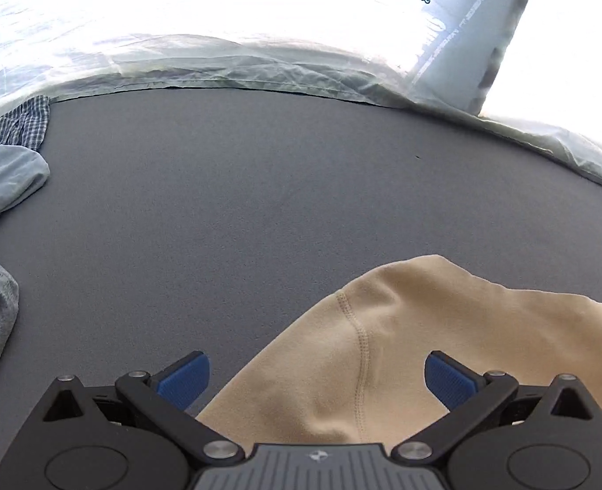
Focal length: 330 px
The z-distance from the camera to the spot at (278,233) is 24.7cm.
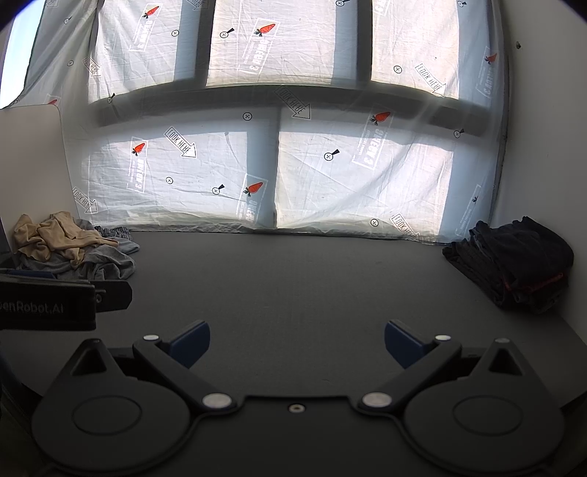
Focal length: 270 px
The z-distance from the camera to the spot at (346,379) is 42.0cm.
